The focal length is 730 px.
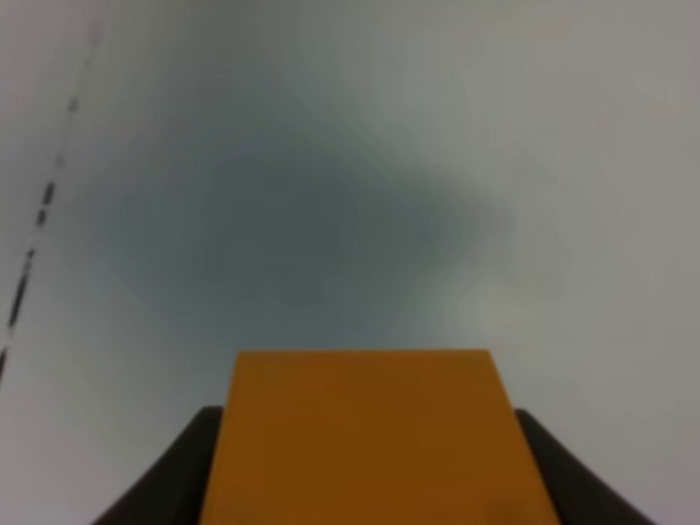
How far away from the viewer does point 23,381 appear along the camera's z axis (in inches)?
8.62

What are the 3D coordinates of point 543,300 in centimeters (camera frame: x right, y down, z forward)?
(5.6, 1.1, 21.3)

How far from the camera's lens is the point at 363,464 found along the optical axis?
0.091 meters

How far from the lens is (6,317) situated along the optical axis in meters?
0.215

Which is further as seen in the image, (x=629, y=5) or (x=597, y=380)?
(x=597, y=380)

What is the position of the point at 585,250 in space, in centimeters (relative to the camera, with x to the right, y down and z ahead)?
(6.7, -0.3, 21.0)

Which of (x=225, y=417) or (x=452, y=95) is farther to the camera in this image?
(x=452, y=95)

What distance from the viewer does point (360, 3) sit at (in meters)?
0.196

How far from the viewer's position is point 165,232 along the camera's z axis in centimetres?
20.9

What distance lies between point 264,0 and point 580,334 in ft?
0.426

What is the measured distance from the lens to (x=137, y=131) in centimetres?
20.3

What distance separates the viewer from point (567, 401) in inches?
8.67

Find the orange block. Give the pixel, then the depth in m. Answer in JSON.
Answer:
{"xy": [371, 446], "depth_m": 0.094}

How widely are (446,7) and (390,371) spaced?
0.406 ft

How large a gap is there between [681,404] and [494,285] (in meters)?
0.067

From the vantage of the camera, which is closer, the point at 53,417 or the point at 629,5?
the point at 629,5

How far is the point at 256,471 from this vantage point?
0.090 metres

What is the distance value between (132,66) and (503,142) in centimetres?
10.4
